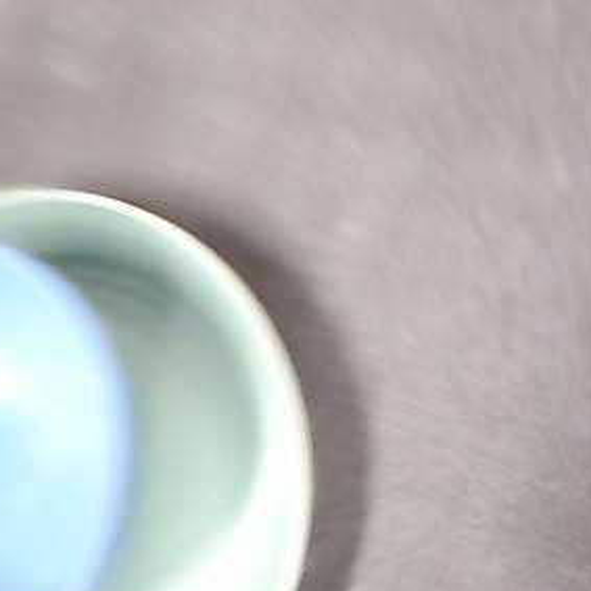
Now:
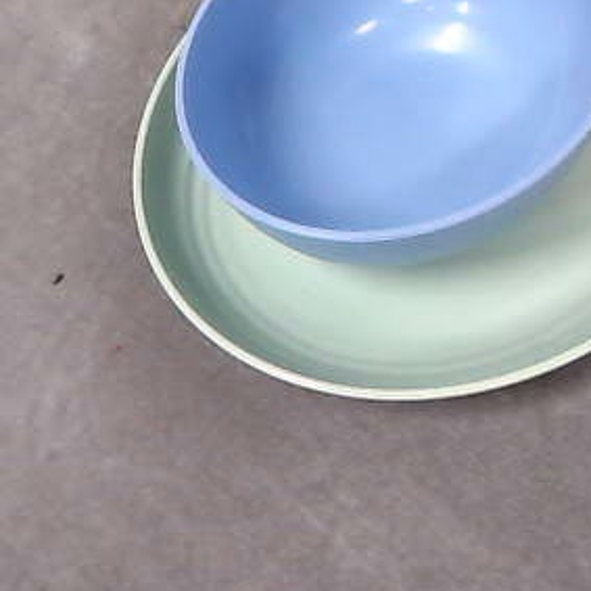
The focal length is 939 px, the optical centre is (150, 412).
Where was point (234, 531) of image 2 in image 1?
out of view
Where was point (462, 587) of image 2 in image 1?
out of view
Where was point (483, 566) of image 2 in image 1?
out of view
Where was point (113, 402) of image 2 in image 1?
out of view
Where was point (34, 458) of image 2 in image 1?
out of view
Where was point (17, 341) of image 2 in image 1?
out of view
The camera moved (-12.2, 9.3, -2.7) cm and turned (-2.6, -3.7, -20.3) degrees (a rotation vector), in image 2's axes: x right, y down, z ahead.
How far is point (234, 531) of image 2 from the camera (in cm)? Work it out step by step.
In image 1: out of view, so can't triangulate
Estimated depth ≈ 31.4 cm
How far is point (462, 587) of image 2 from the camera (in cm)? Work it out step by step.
In image 1: out of view, so can't triangulate
Estimated depth ≈ 28.4 cm
